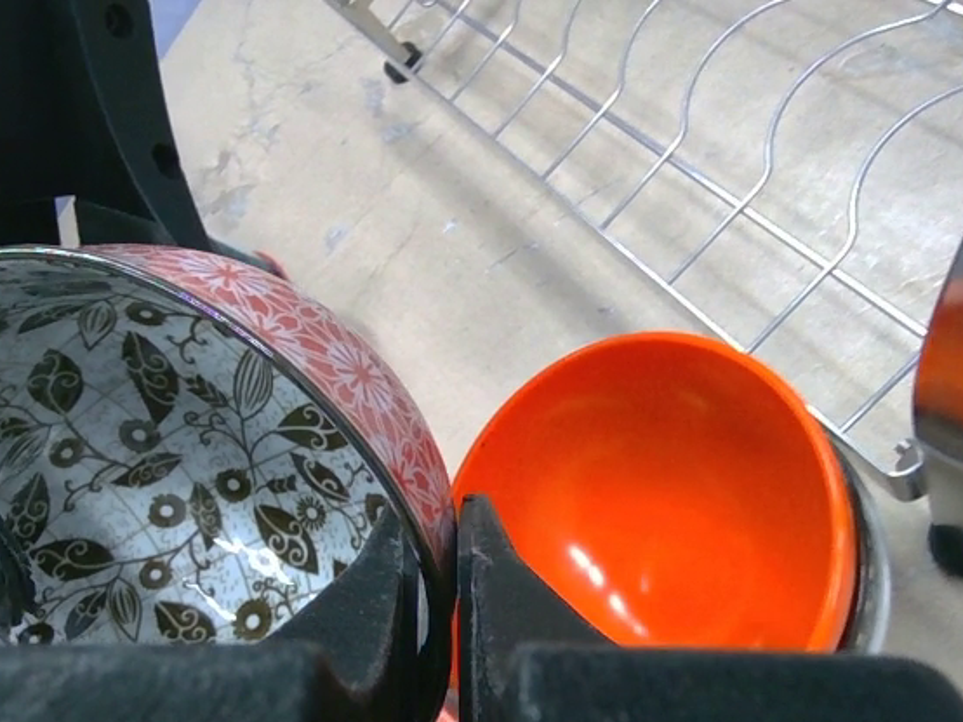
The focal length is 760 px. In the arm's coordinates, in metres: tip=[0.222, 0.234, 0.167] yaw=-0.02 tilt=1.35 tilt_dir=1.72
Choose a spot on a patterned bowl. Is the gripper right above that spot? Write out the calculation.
Patterned bowl: pixel (190, 435)
Spot straight below the gripper: (626, 581)
Offset right in the image ≈ -0.044 m
Offset up in the image ≈ 0.016 m
Image right, in the arm's axes = (cos(yaw), sin(yaw)) = (cos(-0.02), sin(-0.02)) = (1.000, -0.020)
Image up, in the arm's axes = (-sin(yaw), cos(yaw)) = (0.020, 1.000)
Move = offset right × image right + offset up × image up = -0.044 × (1.000, -0.020) + 0.016 × (0.020, 1.000) = (-0.044, 0.017) m
Target = tip + move = (0.222, 0.234) + (-0.044, 0.017) = (0.178, 0.251) m
Length of the move = √((-0.044)² + 0.017²) = 0.047 m
Lined up (within 0.02 m)? 0.047 ≥ 0.02, so no
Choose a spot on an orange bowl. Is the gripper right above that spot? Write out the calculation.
Orange bowl: pixel (656, 468)
Spot straight below the gripper: (626, 581)
Offset right in the image ≈ 0.013 m
Offset up in the image ≈ 0.029 m
Image right, in the arm's axes = (cos(yaw), sin(yaw)) = (cos(-0.02), sin(-0.02)) = (1.000, -0.020)
Image up, in the arm's axes = (-sin(yaw), cos(yaw)) = (0.020, 1.000)
Move = offset right × image right + offset up × image up = 0.013 × (1.000, -0.020) + 0.029 × (0.020, 1.000) = (0.014, 0.029) m
Target = tip + move = (0.222, 0.234) + (0.014, 0.029) = (0.236, 0.263) m
Length of the move = √(0.014² + 0.029²) = 0.032 m
Lined up (within 0.02 m)? 0.032 ≥ 0.02, so no
